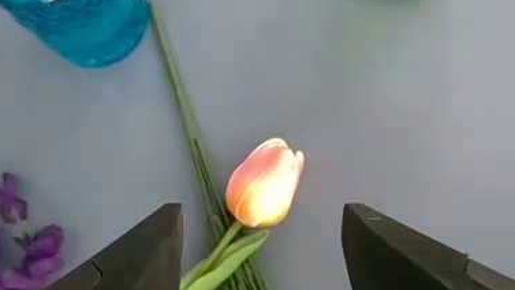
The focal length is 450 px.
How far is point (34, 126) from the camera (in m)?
0.257
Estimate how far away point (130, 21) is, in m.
0.236
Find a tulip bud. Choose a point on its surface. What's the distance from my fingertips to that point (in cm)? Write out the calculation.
Where the fingertips would meet: at (275, 227), depth ~ 10.9 cm
Tulip bud: at (265, 177), depth ~ 21.9 cm
Ahead = object depth - fingertip depth = 21.9 - 10.9 = 11.0 cm
Right of the fingertips ~ 0.6 cm
Down from the fingertips ~ -0.6 cm
Straight-line distance = sqrt(ahead**2 + right**2 + down**2) = sqrt(11.0**2 + 0.6**2 + (-0.6)**2) = 11.0 cm
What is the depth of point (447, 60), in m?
0.253
